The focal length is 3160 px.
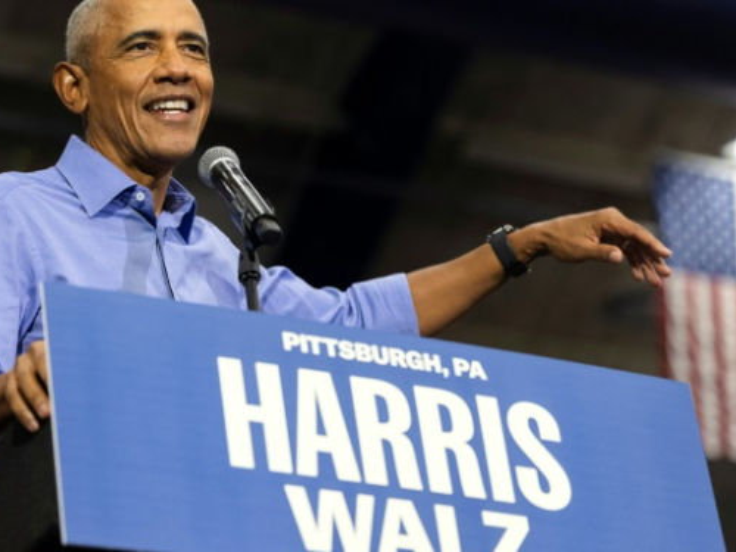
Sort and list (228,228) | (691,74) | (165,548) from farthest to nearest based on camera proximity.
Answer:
1. (228,228)
2. (691,74)
3. (165,548)

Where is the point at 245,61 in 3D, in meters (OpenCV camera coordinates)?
(-0.59, -1.04, 15.23)

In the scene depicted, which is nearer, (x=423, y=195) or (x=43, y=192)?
(x=43, y=192)

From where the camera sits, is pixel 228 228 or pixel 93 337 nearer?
pixel 93 337

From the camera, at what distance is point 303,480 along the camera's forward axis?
8.57 ft

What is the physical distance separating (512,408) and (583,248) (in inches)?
47.0

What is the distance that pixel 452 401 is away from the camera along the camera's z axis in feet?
9.27

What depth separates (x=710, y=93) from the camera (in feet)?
24.2

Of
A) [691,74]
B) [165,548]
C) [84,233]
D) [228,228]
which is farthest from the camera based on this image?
[228,228]

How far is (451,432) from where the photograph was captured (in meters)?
2.80

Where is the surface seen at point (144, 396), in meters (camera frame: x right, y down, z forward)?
(-0.18, 0.10, 2.57)

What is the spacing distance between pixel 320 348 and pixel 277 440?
14 cm

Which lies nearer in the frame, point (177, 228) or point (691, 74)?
point (177, 228)

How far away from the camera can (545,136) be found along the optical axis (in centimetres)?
1673

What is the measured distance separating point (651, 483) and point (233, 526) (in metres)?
0.57

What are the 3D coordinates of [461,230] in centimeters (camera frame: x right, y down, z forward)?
(52, -26, 1768)

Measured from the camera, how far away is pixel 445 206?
1727cm

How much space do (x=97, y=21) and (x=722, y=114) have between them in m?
12.6

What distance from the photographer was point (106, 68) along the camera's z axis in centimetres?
395

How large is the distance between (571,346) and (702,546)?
1701cm

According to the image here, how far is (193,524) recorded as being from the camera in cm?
249

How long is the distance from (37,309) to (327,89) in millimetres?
12040

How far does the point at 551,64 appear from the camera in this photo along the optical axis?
15.4m
